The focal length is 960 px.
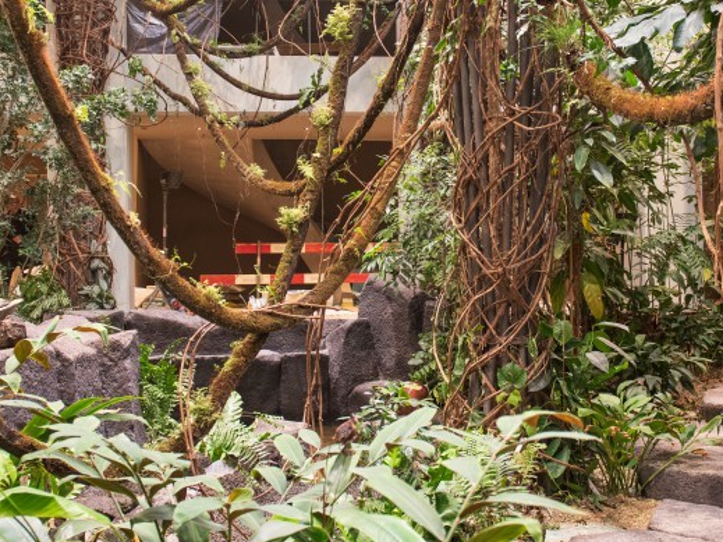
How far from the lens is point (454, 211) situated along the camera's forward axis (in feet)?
11.6

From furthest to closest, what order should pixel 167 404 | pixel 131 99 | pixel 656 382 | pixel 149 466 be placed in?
1. pixel 131 99
2. pixel 167 404
3. pixel 656 382
4. pixel 149 466

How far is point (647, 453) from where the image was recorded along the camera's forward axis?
3761mm

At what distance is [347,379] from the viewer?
748 centimetres

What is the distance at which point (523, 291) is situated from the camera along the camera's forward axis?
11.6ft

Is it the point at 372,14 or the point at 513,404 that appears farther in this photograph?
the point at 372,14

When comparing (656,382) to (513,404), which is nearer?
(513,404)

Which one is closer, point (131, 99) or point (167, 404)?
point (167, 404)

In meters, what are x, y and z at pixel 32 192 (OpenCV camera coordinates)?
(-2.52, -0.60, 7.36)

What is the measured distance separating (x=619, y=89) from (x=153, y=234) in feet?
34.0

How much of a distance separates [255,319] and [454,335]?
3.35ft

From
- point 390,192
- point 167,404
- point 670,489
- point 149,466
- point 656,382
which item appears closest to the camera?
point 149,466

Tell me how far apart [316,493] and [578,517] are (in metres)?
2.10

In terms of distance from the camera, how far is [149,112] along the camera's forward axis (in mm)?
7380

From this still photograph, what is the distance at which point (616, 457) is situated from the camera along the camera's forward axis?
3.56 meters

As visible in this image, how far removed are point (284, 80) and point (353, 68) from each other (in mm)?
5516

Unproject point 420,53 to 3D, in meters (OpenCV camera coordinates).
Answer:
(0.24, -0.88, 3.83)

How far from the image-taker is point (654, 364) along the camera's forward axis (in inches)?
193

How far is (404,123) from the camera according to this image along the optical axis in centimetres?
333

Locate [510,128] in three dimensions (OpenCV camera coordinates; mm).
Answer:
(549, -524, 3503)

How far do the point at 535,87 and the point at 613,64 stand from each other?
0.29 meters

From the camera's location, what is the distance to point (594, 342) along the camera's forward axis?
379cm

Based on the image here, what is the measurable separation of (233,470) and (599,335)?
1.90 meters
